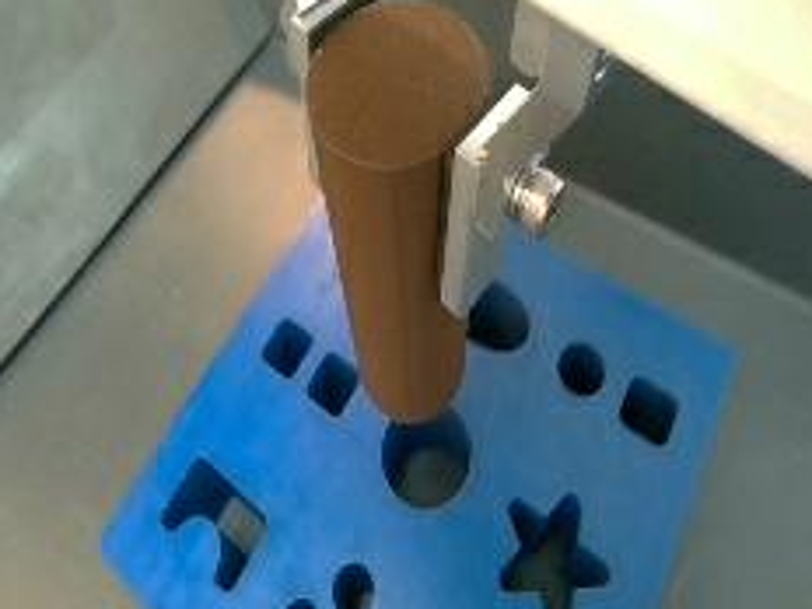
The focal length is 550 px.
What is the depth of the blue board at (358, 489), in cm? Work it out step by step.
Physical size ~ 24.0 cm
Edge pixels: (168, 427), (660, 588)
Size in pixels = sqrt((660 - 168)**2 + (588 - 427)**2) = 518 px
Depth = focal length * physical size / size in pixels = 550 * 24.0 / 518 = 25.5 cm
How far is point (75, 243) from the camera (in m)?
0.404
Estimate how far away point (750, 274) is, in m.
0.325
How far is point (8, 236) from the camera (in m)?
0.385
